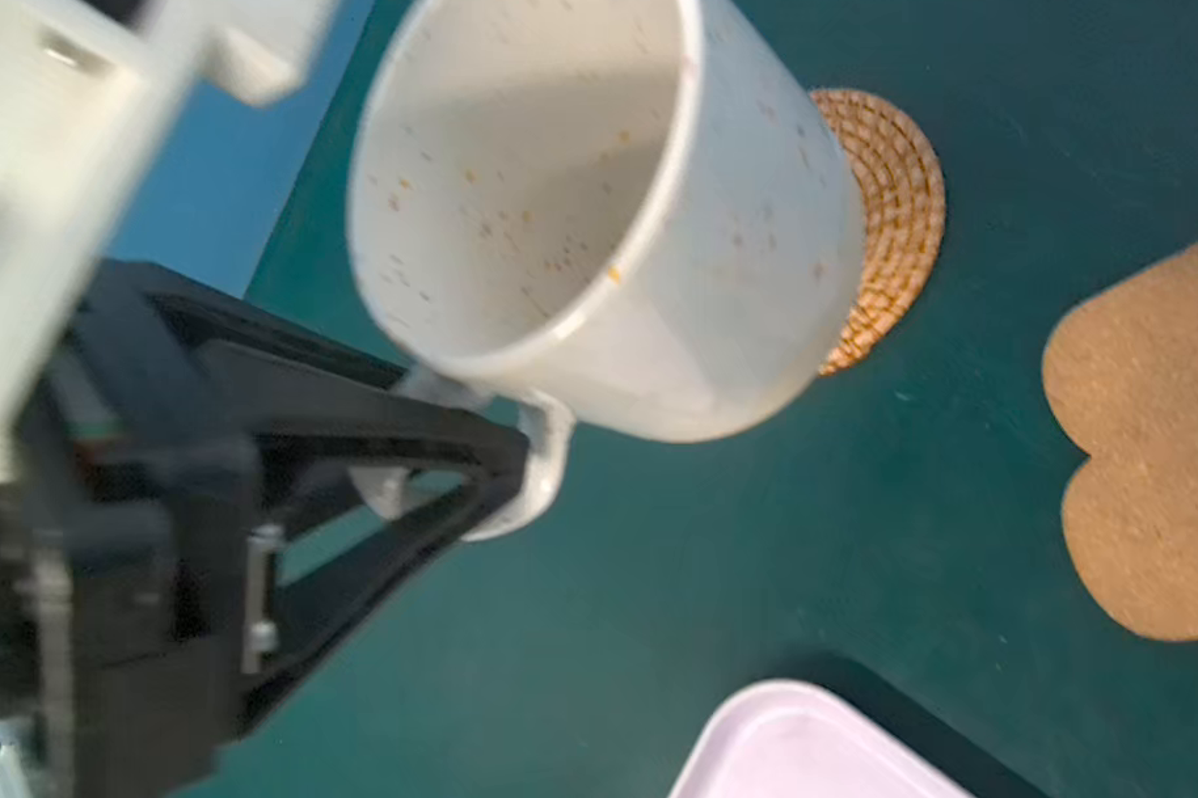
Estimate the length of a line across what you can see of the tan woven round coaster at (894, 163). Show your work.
Actual size ≈ 8.5 cm
Edge pixels: (876, 96), (885, 335)
Size in pixels = √((885 − 876)² + (335 − 96)²) = 239 px
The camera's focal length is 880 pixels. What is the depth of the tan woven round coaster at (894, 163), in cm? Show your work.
Depth = focal length × actual size ÷ size in pixels = 880 × 8.5 ÷ 239 = 31.3 cm
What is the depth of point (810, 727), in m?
0.291
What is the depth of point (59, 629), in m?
0.111
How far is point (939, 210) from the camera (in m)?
0.302
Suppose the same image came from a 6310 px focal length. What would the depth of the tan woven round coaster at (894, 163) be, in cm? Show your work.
Depth = focal length × actual size ÷ size in pixels = 6310 × 8.5 ÷ 239 = 224.4 cm
